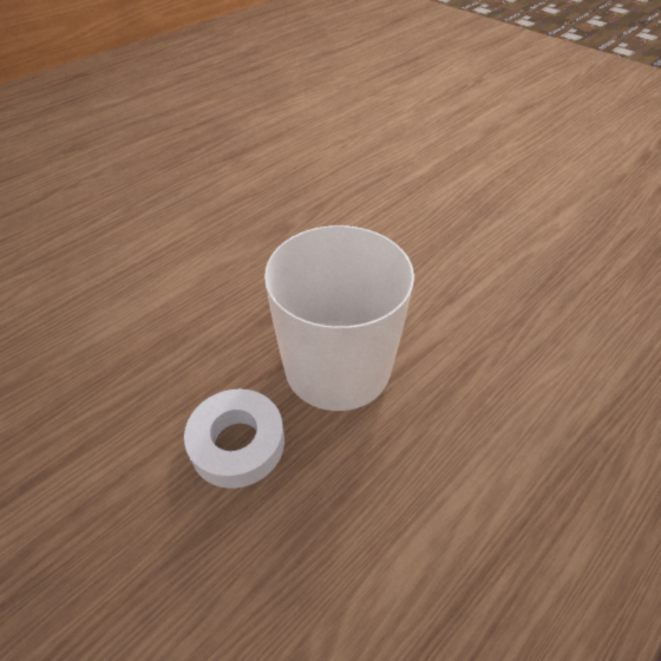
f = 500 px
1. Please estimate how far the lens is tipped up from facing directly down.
41°
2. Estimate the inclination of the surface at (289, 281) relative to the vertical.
3°
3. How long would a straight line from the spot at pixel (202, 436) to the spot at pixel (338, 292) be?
15 cm
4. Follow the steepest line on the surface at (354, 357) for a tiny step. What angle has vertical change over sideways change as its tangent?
87°
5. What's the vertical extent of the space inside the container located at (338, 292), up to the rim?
9 cm
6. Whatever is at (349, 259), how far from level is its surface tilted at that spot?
87°
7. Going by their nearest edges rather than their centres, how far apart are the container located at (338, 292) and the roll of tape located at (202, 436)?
2 cm
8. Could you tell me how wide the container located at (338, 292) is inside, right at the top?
9 cm
